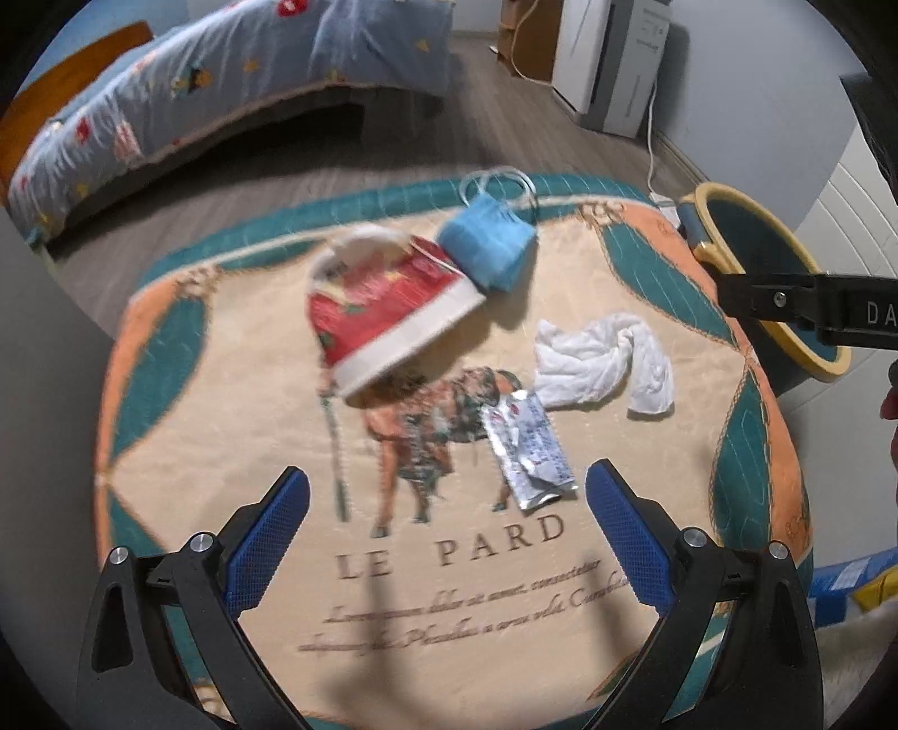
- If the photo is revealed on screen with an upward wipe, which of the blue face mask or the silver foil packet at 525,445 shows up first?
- The silver foil packet
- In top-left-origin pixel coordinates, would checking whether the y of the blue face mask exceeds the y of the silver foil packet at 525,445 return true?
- No
